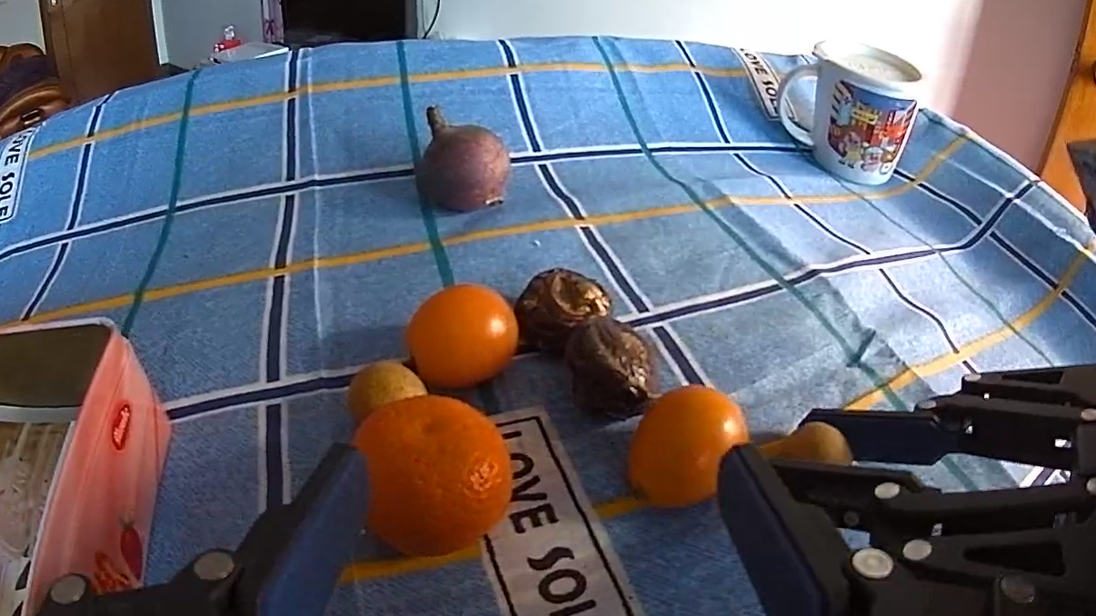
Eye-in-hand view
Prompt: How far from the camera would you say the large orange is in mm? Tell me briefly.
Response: 133 mm or so.

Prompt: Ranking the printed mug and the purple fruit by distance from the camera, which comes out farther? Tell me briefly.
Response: The printed mug is deeper.

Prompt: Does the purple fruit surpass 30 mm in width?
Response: yes

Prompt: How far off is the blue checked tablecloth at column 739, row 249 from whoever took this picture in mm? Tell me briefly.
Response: About 281 mm.

